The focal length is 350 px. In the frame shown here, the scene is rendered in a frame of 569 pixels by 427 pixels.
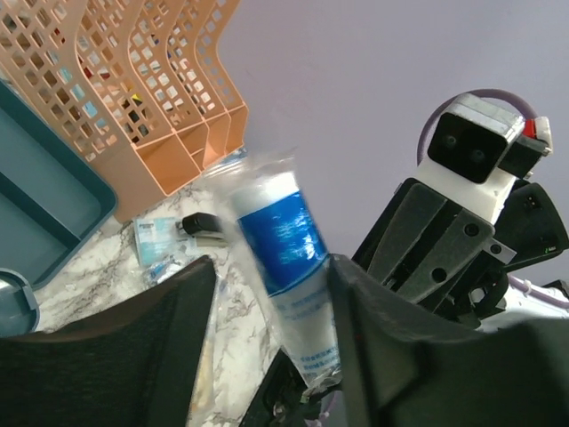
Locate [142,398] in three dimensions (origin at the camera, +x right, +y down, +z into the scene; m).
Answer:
(-0.031, 0.039, 0.075)

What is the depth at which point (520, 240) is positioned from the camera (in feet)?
0.864

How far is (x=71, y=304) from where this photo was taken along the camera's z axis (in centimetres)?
34.8

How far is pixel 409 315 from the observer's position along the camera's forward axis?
0.082 metres

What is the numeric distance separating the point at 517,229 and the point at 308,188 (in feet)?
1.845

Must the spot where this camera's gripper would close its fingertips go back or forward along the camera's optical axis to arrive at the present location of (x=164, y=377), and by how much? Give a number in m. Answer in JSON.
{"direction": "back", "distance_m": 0.062}

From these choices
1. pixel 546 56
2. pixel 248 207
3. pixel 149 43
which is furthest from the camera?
pixel 546 56

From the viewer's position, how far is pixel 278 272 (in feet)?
0.462

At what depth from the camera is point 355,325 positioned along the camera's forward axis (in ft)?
0.320

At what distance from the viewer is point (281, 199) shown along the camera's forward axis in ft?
0.460

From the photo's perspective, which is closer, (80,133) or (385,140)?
(80,133)

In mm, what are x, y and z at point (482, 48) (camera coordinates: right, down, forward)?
(343, -299, 607)

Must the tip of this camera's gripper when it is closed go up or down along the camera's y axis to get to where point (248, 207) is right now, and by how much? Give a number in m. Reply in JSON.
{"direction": "up", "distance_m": 0.023}

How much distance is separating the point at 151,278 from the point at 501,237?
37.3 centimetres

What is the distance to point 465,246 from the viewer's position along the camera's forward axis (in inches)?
7.73

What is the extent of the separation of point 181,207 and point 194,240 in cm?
6.0

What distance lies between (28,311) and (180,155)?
276 mm

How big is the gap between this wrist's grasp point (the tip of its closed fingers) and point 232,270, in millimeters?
445

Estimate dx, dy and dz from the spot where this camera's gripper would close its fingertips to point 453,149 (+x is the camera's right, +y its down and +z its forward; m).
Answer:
(0.110, -0.061, 0.065)

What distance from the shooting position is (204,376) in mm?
413

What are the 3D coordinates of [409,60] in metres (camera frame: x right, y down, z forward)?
(0.229, -0.296, 0.652)

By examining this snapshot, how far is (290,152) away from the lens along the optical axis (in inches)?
30.86

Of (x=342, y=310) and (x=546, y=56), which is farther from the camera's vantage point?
(x=546, y=56)

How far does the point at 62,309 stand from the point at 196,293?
0.298 meters

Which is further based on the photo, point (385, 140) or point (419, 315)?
point (385, 140)

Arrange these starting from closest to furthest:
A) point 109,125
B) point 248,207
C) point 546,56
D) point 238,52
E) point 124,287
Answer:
1. point 248,207
2. point 109,125
3. point 124,287
4. point 546,56
5. point 238,52

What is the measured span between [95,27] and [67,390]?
0.485 m
